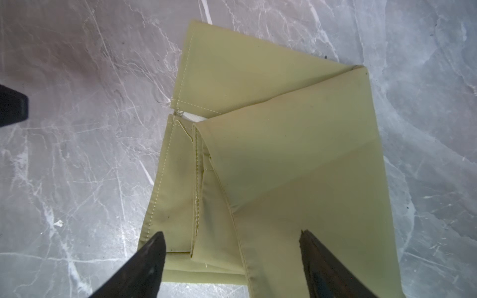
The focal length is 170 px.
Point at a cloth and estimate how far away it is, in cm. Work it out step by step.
Location: (275, 169)
Edges: (162, 146), (389, 199)
Apparent size = sqrt((389 - 162)**2 + (199 - 146)**2) = 233 px
Physical size ~ 23.6 cm
Distance from the camera = focal length * physical size / apparent size = 170 * 23.6 / 233 = 17.2 cm
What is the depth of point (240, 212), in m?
0.153
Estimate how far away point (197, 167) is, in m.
0.170
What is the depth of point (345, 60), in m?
0.203
